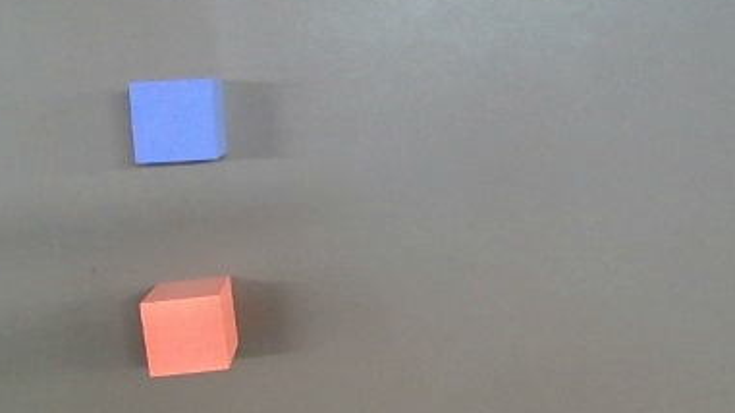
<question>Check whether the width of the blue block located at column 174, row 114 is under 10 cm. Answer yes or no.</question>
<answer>yes</answer>
